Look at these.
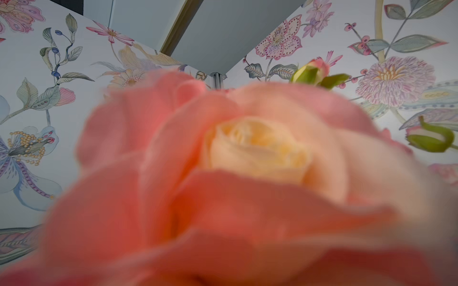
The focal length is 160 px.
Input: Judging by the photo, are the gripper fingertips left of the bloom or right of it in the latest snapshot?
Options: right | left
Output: left
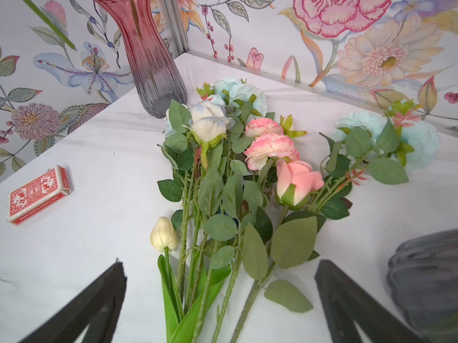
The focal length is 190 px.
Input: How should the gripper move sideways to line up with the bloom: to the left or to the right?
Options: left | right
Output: right
